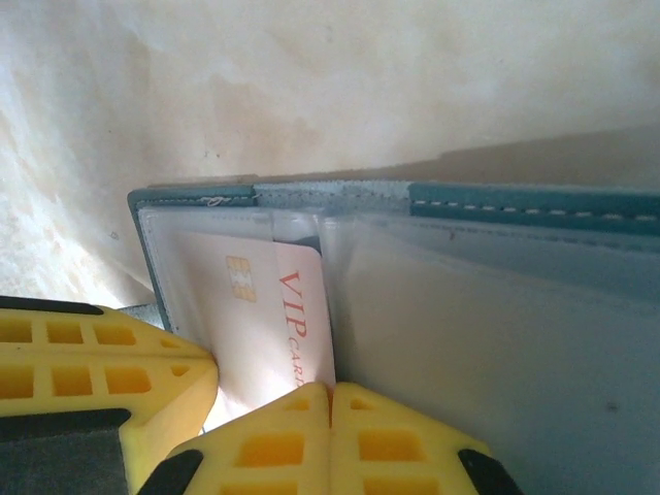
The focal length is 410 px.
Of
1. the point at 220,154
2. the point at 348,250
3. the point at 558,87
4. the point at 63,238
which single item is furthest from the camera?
the point at 63,238

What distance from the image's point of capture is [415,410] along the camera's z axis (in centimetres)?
7.5

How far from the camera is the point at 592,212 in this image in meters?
0.054

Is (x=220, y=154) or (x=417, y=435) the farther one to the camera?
(x=220, y=154)

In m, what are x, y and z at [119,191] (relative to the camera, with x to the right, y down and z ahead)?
(-0.073, -0.021, 0.139)

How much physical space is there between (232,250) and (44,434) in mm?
51

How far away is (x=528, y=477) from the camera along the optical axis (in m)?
0.069

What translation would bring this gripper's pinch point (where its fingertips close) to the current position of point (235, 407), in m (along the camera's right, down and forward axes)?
(-0.029, 0.012, 0.029)

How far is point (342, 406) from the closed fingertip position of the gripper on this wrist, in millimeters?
17

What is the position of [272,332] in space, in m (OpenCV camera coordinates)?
(-0.014, 0.020, 0.099)

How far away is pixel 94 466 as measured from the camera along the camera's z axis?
3.21 inches

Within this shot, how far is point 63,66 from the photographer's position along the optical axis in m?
0.131

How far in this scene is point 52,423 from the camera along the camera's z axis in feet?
0.250

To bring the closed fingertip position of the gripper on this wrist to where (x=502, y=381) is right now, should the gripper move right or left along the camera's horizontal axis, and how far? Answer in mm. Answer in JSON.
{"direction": "right", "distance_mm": 28}

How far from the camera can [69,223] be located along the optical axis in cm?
17.5

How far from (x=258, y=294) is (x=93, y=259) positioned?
0.114 meters

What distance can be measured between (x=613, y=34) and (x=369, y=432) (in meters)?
0.068

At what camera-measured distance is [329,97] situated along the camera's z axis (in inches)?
3.02

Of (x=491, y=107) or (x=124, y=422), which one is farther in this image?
(x=124, y=422)

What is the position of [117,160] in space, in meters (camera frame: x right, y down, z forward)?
(-0.070, -0.030, 0.132)

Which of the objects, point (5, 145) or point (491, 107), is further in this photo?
point (5, 145)

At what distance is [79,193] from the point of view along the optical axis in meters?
0.159

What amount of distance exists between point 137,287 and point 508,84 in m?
0.146

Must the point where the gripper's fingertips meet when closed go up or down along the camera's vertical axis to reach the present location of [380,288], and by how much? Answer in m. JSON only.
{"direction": "up", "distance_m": 0.028}

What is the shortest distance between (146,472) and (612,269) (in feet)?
0.326

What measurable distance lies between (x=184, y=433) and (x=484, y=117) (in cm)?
10.1

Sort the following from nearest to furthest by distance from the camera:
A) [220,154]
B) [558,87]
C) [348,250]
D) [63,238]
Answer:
[558,87] → [348,250] → [220,154] → [63,238]
